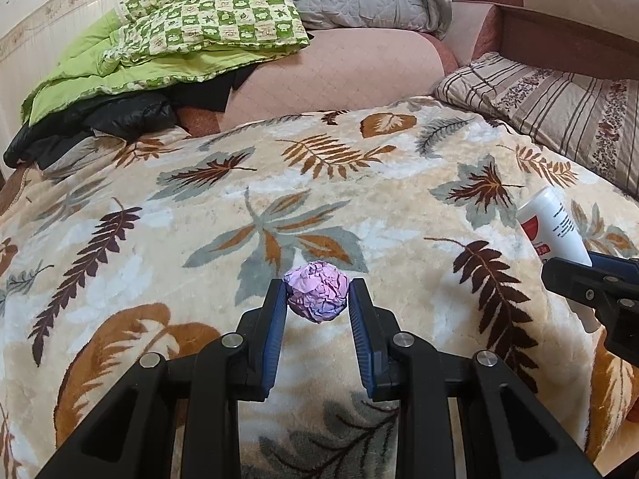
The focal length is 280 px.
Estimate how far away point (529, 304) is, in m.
0.163
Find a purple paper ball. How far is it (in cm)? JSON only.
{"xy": [318, 291], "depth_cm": 10.9}
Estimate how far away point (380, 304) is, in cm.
18.6
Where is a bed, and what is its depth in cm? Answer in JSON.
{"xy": [230, 203], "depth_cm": 29.5}
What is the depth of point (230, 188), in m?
0.319
